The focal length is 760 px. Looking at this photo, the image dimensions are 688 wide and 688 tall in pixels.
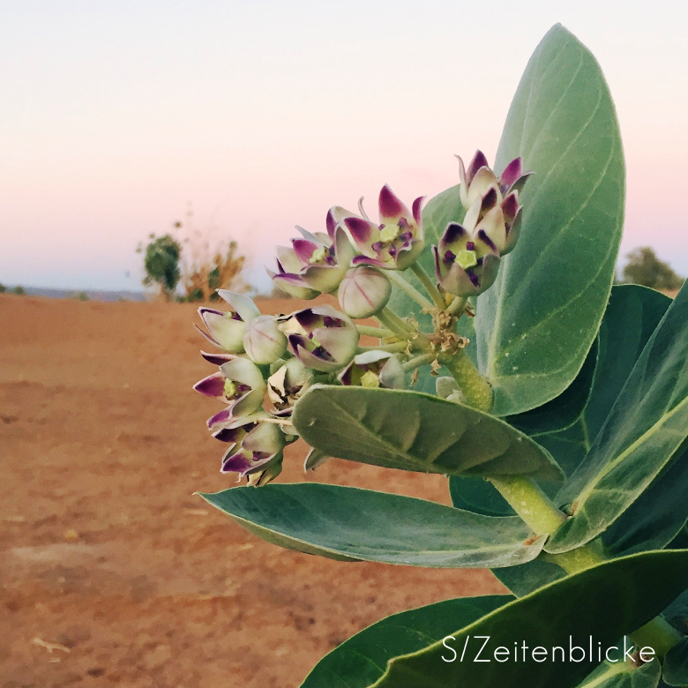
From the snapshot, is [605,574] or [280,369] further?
[280,369]

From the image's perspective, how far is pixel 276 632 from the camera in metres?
1.95

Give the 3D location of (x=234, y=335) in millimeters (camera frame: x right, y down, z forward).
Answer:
(-62, -5, 427)

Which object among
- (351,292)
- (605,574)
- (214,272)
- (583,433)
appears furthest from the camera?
(214,272)

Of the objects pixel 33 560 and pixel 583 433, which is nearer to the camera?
pixel 583 433

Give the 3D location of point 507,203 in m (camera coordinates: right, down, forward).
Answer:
(0.09, -0.08, 0.41)

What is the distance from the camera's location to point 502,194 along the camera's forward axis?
426 mm

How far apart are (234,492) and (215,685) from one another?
4.46 ft

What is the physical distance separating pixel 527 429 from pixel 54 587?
6.81 ft

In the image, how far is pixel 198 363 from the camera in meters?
5.89

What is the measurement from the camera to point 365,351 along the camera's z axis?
39 centimetres

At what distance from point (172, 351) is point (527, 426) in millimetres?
6032

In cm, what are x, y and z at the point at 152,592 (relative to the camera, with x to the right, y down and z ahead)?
(-56, 72, 220)

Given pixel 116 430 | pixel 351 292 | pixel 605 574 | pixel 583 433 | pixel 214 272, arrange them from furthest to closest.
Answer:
1. pixel 214 272
2. pixel 116 430
3. pixel 583 433
4. pixel 351 292
5. pixel 605 574

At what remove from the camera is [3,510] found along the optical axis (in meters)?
2.92

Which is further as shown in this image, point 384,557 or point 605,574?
point 384,557

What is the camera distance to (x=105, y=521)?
9.22ft

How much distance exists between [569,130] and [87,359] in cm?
607

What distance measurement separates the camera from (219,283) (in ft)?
27.4

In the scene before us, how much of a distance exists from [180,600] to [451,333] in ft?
6.47

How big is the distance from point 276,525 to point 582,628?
20 cm

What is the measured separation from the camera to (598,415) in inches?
23.1

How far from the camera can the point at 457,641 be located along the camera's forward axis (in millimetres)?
305
